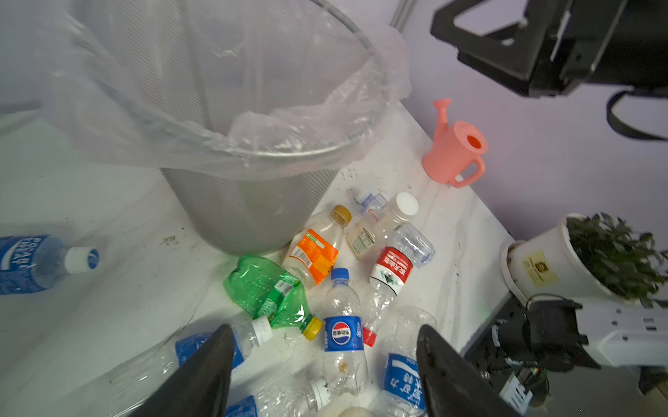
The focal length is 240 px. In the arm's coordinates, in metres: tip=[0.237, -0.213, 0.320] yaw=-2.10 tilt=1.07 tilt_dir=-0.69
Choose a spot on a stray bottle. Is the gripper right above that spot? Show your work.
Stray bottle: pixel (344, 364)
Going straight down, the gripper lands at: (266, 362)
Error right in the picture ≈ 0.099 m
Error up in the picture ≈ -0.002 m
Picture right, in the arm's axes = (cos(yaw), sin(yaw)) = (cos(-2.10), sin(-2.10)) = (-0.505, -0.863)
Picture up, in the arm's axes = (-sin(yaw), cos(yaw)) = (0.863, -0.505)
Move = error right × picture right + error up × picture up = 0.099 × (-0.505, -0.863) + (-0.002) × (0.863, -0.505) = (-0.052, -0.084) m
Goal = tip + move = (0.237, -0.213) + (-0.052, -0.084) = (0.185, -0.297) m
Length of the move = √((-0.052)² + (-0.084)²) = 0.099 m
Lined up (within 0.02 m)? 0.099 ≥ 0.02, so no
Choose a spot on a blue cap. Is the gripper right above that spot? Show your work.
Blue cap: pixel (339, 272)
Going straight down, the gripper lands at: (266, 362)
Error right in the picture ≈ 0.099 m
Error up in the picture ≈ 0.117 m
Picture right, in the arm's axes = (cos(yaw), sin(yaw)) = (cos(-2.10), sin(-2.10)) = (-0.505, -0.863)
Picture up, in the arm's axes = (-sin(yaw), cos(yaw)) = (0.863, -0.505)
Move = error right × picture right + error up × picture up = 0.099 × (-0.505, -0.863) + 0.117 × (0.863, -0.505) = (0.051, -0.145) m
Goal = tip + move = (0.237, -0.213) + (0.051, -0.145) = (0.288, -0.358) m
Length of the move = √(0.051² + (-0.145)²) = 0.154 m
Lined up (within 0.02 m)? 0.154 ≥ 0.02, so no
